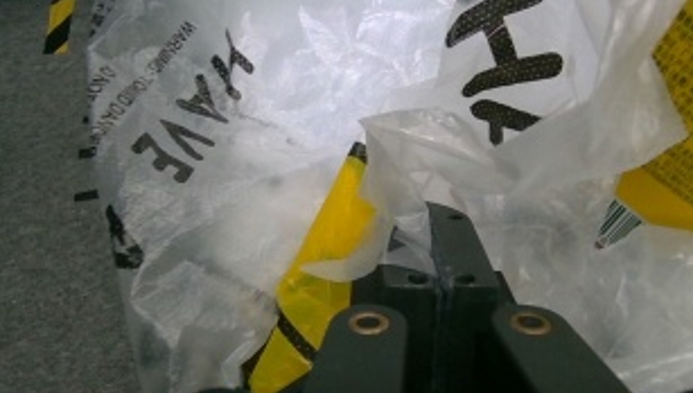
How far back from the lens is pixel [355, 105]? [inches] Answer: Roughly 6.5 inches.
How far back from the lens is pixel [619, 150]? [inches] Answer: Roughly 4.1 inches.
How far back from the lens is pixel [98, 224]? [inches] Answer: Roughly 34.6 inches.
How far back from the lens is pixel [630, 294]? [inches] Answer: Roughly 3.9 inches.
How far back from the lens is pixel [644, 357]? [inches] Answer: Roughly 3.7 inches.
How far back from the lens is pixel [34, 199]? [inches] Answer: Roughly 35.8 inches.
